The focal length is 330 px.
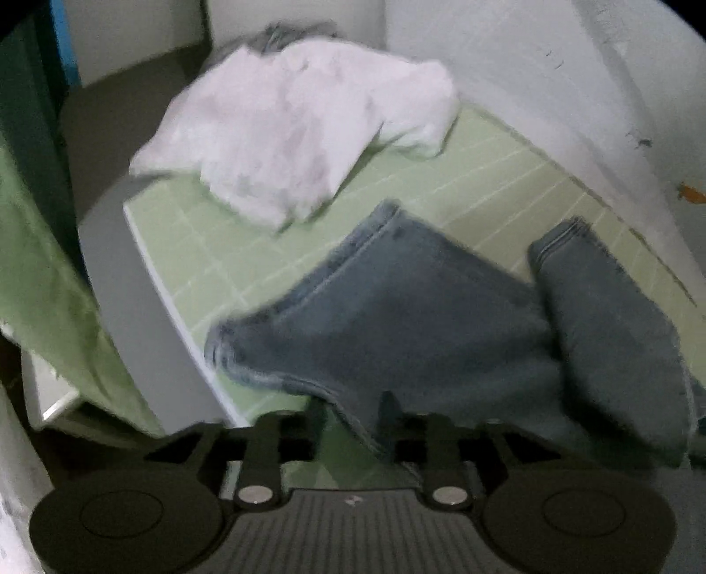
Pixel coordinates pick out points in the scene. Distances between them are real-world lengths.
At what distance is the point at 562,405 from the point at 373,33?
2.270 feet

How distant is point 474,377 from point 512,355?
1.54 inches

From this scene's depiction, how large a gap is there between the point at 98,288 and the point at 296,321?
20.3cm

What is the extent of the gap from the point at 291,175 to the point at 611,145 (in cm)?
49.9

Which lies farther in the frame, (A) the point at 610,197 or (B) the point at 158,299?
(A) the point at 610,197

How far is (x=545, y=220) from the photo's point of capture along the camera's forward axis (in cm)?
32.4

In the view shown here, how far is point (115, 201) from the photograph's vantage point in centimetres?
28.7

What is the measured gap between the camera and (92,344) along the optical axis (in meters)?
0.353

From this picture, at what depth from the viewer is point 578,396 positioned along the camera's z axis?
21.0 cm

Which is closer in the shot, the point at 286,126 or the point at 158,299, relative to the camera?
the point at 158,299

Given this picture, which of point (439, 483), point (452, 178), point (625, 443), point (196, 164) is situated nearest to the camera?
point (439, 483)

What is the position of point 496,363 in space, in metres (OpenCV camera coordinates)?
(0.101, 0.033, 0.229)

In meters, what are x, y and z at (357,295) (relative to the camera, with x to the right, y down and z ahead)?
(-0.001, -0.017, 0.243)

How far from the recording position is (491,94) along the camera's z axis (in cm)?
44.5

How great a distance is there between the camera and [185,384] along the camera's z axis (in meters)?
0.204

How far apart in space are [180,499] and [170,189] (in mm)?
337

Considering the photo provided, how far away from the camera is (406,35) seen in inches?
17.55

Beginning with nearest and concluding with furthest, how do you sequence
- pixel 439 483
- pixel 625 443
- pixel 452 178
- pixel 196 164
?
pixel 439 483
pixel 625 443
pixel 196 164
pixel 452 178

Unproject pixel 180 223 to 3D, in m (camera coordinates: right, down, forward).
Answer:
(-0.167, -0.089, 0.268)

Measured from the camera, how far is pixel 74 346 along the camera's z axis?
0.324m

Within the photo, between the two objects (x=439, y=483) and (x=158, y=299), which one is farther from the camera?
(x=158, y=299)

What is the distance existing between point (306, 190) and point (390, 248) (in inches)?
3.46

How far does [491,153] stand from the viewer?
0.383 metres
